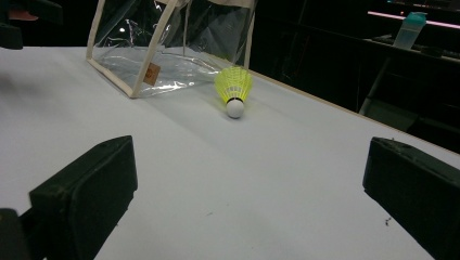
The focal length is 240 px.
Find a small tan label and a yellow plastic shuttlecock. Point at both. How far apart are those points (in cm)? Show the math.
Small tan label: at (152, 73), depth ≈ 35.0 cm
Yellow plastic shuttlecock: at (233, 78), depth ≈ 36.9 cm
Offset in the image plane ≈ 12.1 cm
Depth offset = 36.9 - 35.0 = 1.9 cm
Straight-line distance = sqrt(offset in the image plane^2 + depth offset^2) = sqrt(12.1^2 + 1.9^2) = 12.2 cm
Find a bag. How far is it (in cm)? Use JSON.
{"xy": [151, 46], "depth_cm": 34.1}
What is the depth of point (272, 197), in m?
0.222
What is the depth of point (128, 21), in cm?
40.6
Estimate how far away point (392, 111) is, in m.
1.468
